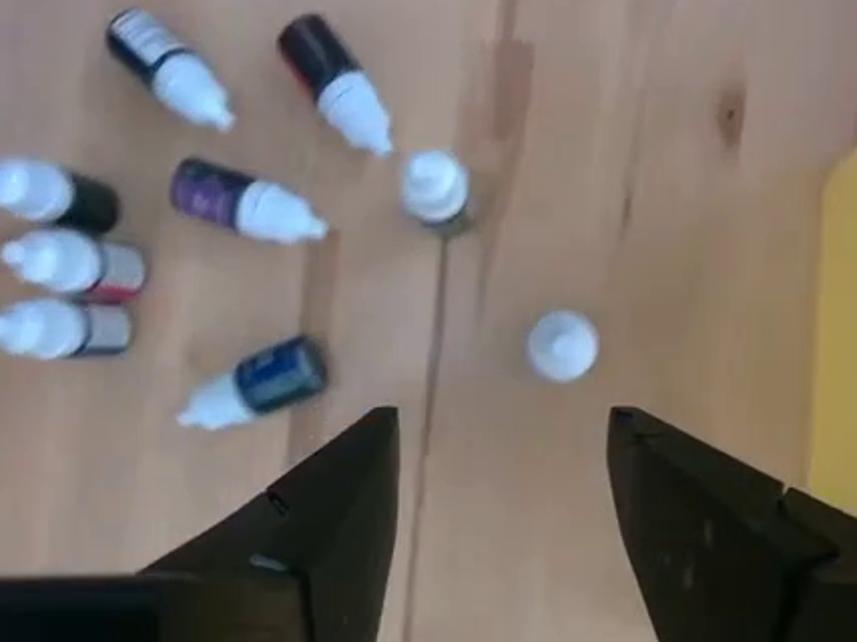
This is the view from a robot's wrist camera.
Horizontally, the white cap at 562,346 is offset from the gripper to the right.
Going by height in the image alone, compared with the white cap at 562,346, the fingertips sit lower.
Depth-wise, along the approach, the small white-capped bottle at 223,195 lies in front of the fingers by 0.10 m.
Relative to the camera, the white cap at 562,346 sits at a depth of 0.16 m.
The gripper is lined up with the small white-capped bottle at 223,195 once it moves 0.08 m left and 0.02 m up.
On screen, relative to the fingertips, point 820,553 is lower.
